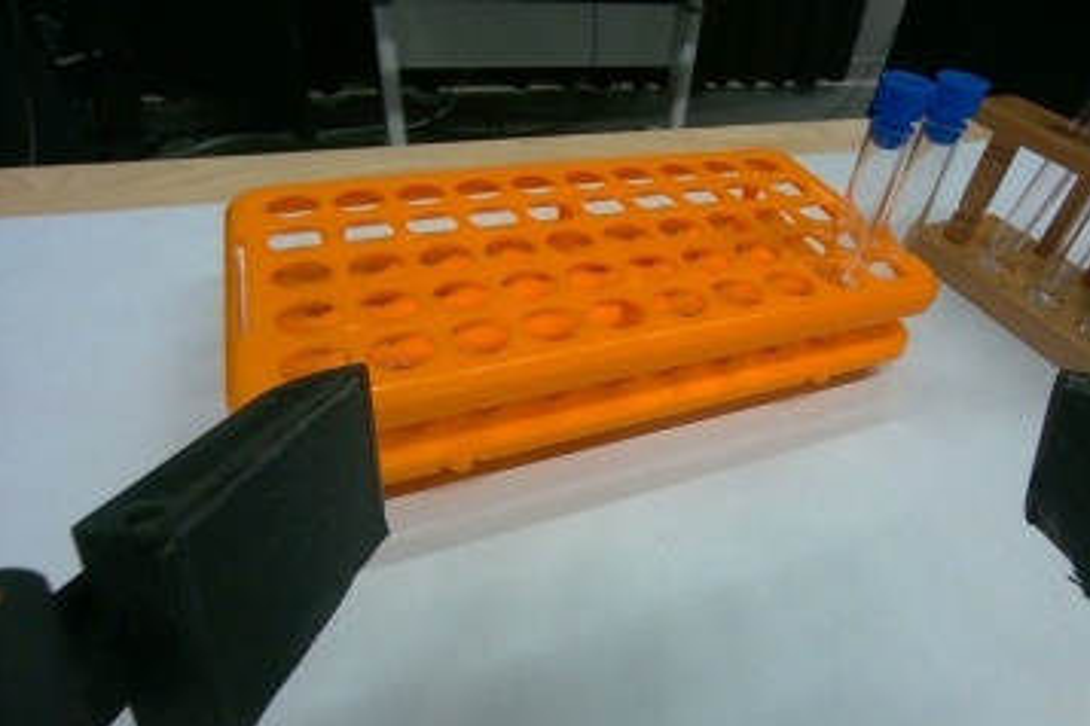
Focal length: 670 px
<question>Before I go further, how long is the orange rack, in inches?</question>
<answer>9.4 inches</answer>
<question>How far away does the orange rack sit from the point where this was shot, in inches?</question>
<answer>8.5 inches</answer>
